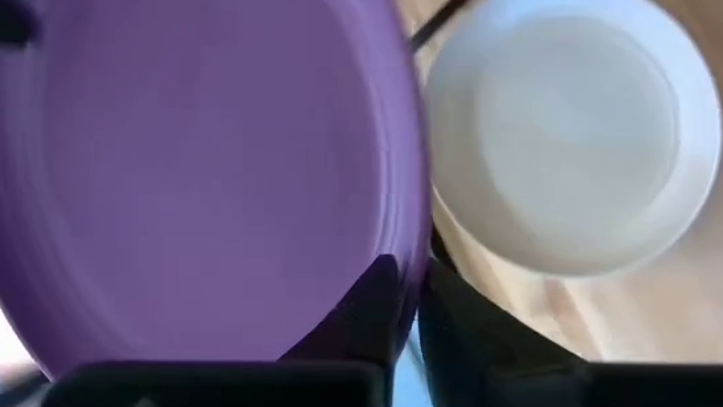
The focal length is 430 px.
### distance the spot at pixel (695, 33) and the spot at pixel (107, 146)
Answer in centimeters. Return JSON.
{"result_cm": 29.4}

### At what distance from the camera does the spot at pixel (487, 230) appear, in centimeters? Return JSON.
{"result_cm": 34.4}

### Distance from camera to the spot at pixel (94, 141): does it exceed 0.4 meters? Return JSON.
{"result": false}

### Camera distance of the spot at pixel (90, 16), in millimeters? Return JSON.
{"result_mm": 154}

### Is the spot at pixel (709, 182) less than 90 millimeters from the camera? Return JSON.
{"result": false}

